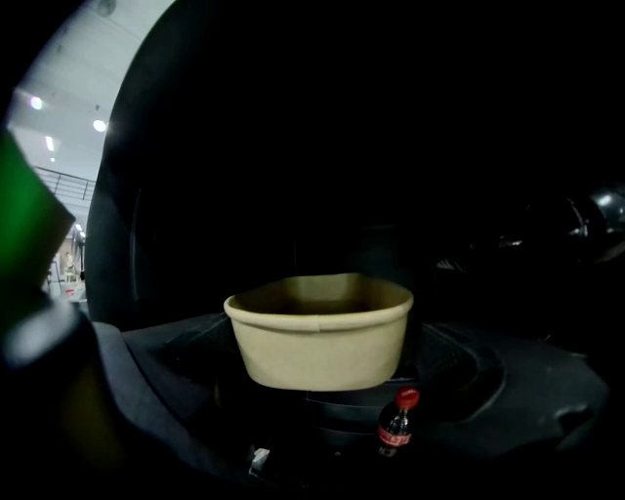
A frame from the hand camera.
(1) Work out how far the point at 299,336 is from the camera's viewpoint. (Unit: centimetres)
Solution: That's 4.7 cm.
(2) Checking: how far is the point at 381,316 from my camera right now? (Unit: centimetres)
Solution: About 4.7 cm.
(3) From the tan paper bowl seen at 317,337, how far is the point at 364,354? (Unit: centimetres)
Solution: roughly 2.0 cm
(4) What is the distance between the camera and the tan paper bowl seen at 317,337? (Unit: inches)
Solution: Maybe 1.8 in.
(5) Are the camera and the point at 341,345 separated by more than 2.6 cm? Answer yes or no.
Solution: Yes
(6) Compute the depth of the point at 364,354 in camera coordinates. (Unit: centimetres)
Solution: 4.7 cm, roughly.
